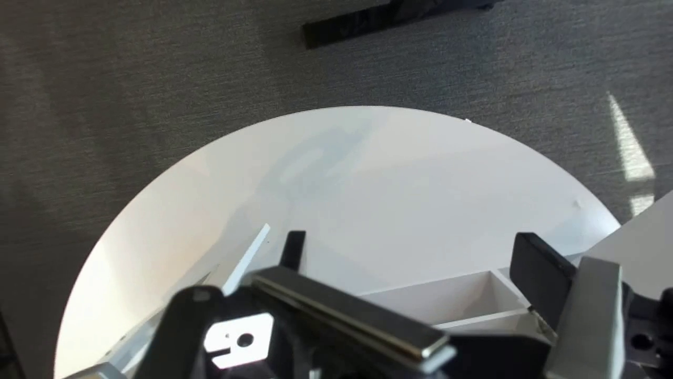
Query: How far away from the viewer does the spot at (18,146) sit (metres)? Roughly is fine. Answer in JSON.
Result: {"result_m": 1.30}
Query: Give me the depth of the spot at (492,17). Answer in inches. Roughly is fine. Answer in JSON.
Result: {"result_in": 47}
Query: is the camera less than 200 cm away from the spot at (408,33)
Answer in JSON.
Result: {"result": true}
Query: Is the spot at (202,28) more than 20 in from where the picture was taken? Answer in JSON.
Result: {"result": true}
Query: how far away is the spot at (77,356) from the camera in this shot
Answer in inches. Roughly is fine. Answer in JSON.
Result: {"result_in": 24}
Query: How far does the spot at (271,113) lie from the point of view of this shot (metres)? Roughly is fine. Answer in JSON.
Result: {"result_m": 1.26}
